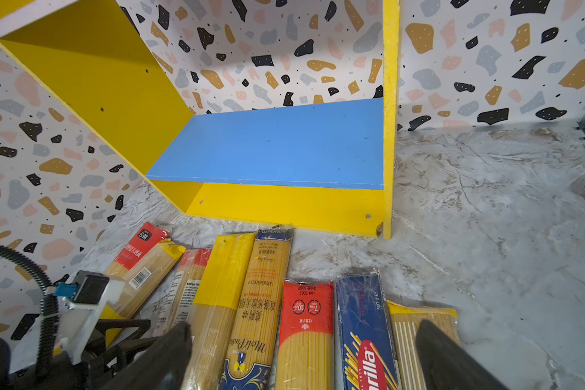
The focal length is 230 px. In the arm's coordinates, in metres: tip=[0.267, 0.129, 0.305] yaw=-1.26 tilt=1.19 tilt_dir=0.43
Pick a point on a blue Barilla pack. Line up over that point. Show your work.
Blue Barilla pack: at (371, 380)
Where the gripper would land: (358, 384)
Gap right in the picture ~ 0.015 m
Gap up in the picture ~ 0.002 m
Picture right, in the arm's axes = (cos(yaw), sin(yaw)) = (cos(-1.26), sin(-1.26)) = (0.306, -0.952)
Picture up, in the arm's axes = (-sin(yaw), cos(yaw)) = (0.952, 0.306)
Move = gap right * picture right + gap up * picture up = 0.015 * (0.306, -0.952) + 0.002 * (0.952, 0.306) = (0.006, -0.014) m
Goal = tip + move = (0.267, 0.129) + (0.006, -0.014) = (0.273, 0.115) m
Distance to move = sqrt(0.006**2 + (-0.014)**2) = 0.015 m
Already lined up (within 0.02 m)? 0.015 < 0.02, so yes
